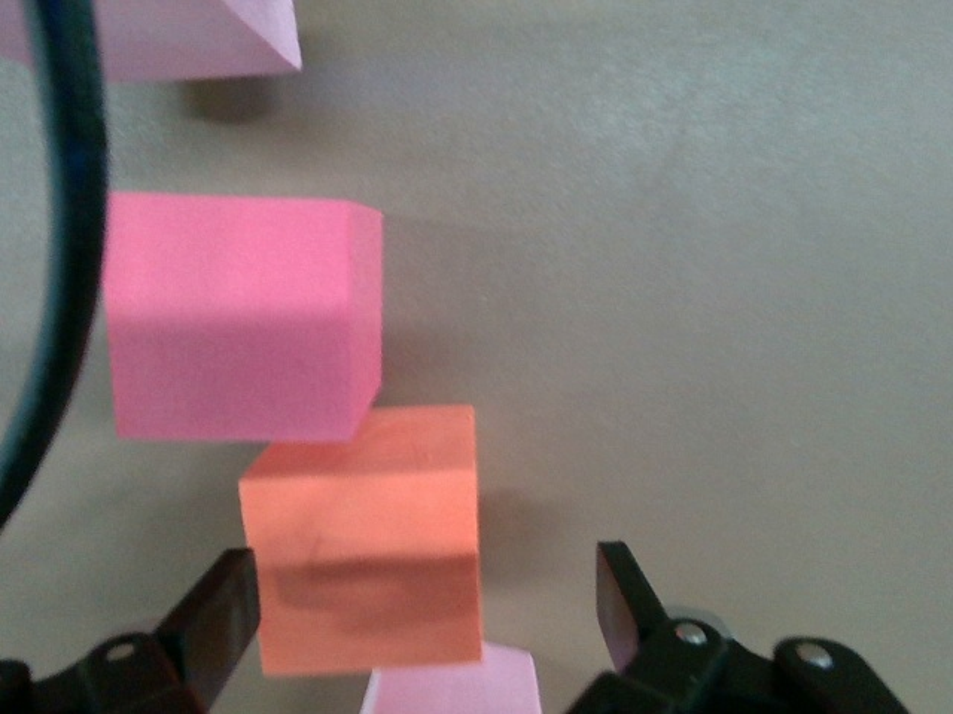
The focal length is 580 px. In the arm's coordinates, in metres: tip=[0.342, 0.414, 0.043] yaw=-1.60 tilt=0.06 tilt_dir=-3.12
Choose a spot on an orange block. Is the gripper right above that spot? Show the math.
Orange block: pixel (365, 537)
Going straight down, the gripper lands at: (441, 568)
Offset right in the image: about -0.019 m
Offset up in the image: about 0.014 m
Image right, in the arm's axes = (cos(yaw), sin(yaw)) = (cos(-1.60), sin(-1.60)) = (-0.029, -1.000)
Image up, in the arm's axes = (-sin(yaw), cos(yaw)) = (1.000, -0.029)
Move = offset right * image right + offset up * image up = -0.019 * (-0.029, -1.000) + 0.014 * (1.000, -0.029) = (0.015, 0.019) m
Goal = tip + move = (0.342, 0.414) + (0.015, 0.019) = (0.357, 0.433) m
Length of the move = sqrt(0.015^2 + 0.019^2) = 0.024 m
Lined up (within 0.02 m)? 0.024 >= 0.02, so no
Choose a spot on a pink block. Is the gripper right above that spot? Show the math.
Pink block: pixel (240, 319)
Going straight down, the gripper lands at: (441, 568)
Offset right in the image: about -0.046 m
Offset up in the image: about 0.074 m
Image right, in the arm's axes = (cos(yaw), sin(yaw)) = (cos(-1.60), sin(-1.60)) = (-0.029, -1.000)
Image up, in the arm's axes = (-sin(yaw), cos(yaw)) = (1.000, -0.029)
Move = offset right * image right + offset up * image up = -0.046 * (-0.029, -1.000) + 0.074 * (1.000, -0.029) = (0.075, 0.044) m
Goal = tip + move = (0.342, 0.414) + (0.075, 0.044) = (0.417, 0.458) m
Length of the move = sqrt(0.075^2 + 0.044^2) = 0.087 m
Lined up (within 0.02 m)? 0.087 >= 0.02, so no
